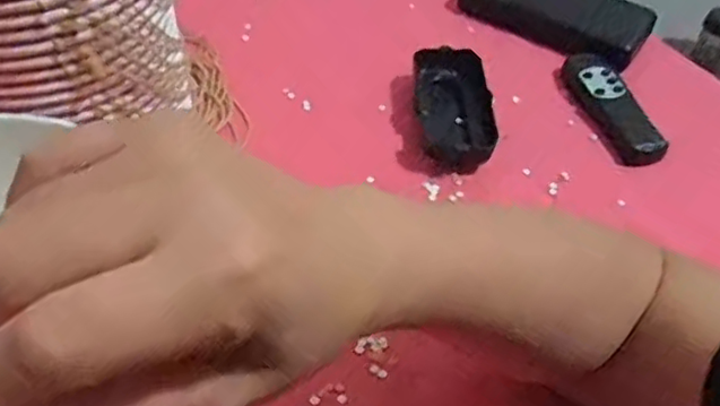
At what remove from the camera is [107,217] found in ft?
0.491

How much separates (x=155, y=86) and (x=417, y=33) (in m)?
0.245

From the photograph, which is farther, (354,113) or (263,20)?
(263,20)

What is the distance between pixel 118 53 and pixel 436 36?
286 mm

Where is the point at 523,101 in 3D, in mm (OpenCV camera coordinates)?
(128, -78, 549)

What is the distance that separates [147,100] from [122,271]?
303mm

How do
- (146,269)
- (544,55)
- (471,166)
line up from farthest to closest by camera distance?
(544,55) → (471,166) → (146,269)

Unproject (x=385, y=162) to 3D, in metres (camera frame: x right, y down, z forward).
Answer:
(0.018, -0.028, 0.494)

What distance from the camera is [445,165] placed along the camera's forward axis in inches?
19.15

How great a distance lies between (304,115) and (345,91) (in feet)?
0.133

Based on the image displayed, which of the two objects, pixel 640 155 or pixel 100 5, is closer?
pixel 100 5

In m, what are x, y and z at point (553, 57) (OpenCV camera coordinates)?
(0.159, -0.119, 0.582)

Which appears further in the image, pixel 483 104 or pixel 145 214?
pixel 483 104

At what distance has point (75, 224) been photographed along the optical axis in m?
0.149

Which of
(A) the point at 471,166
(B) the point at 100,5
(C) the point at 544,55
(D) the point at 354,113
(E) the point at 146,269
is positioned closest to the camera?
(E) the point at 146,269

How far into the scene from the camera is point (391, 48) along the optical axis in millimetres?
576

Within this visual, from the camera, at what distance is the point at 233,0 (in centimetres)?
61.4

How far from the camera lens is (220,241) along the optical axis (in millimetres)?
150

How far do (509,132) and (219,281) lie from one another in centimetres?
44.4

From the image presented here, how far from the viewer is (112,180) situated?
0.513 ft

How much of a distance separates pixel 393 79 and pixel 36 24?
26.9cm

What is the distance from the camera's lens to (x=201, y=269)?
14.5cm

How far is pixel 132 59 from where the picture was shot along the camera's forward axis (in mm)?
402
